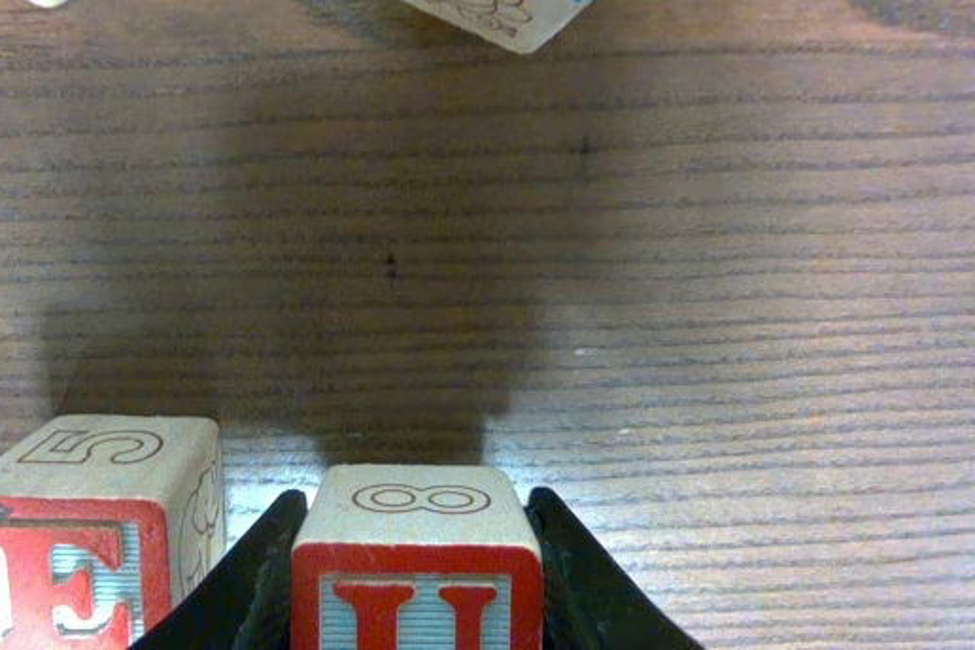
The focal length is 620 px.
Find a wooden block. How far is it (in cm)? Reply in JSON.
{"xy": [414, 552], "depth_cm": 7.2}
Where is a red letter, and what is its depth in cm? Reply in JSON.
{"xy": [376, 599], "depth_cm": 7.2}
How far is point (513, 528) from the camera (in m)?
0.08
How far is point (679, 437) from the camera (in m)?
0.12
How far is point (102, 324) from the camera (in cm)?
10.7
